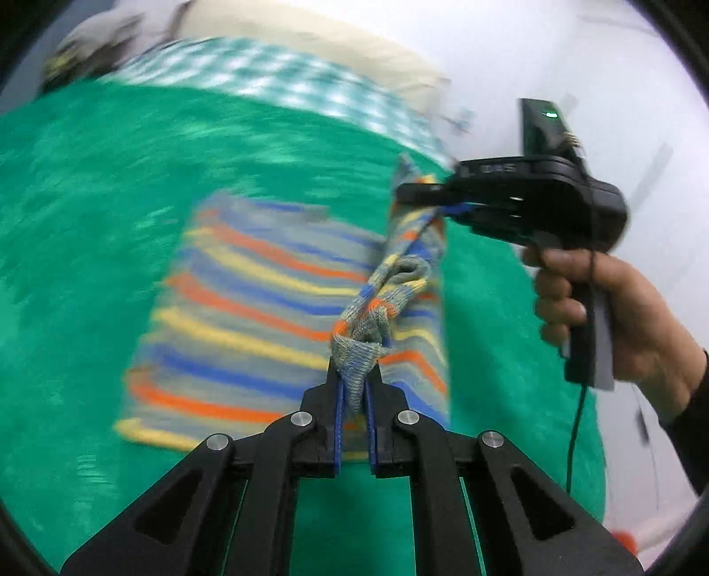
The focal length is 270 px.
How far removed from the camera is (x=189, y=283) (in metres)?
0.191

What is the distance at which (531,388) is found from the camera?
30.5 cm

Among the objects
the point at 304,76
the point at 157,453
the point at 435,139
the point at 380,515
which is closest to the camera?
the point at 157,453

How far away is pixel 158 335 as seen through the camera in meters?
0.153

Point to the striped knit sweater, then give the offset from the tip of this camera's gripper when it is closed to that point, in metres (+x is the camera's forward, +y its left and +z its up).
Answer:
(248, 310), offset (0.072, 0.079, 0.020)

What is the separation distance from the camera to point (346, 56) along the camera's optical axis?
1.108m

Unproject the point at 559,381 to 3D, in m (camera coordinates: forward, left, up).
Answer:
(0.353, -0.358, -0.155)

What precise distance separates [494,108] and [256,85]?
1615 mm

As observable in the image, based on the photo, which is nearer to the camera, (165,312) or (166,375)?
(166,375)

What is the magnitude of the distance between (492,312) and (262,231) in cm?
34.3

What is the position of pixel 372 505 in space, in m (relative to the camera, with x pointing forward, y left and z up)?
(0.141, -0.014, -0.142)

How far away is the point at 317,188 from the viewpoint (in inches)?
15.12

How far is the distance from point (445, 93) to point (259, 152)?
5.553 ft

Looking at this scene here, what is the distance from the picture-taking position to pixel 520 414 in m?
0.262

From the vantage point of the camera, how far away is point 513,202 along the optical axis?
16.7 cm

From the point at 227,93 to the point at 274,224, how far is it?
27.44 inches

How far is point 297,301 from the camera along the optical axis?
0.230 meters

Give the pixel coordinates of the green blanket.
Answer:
(89, 221)

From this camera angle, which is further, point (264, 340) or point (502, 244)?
point (502, 244)
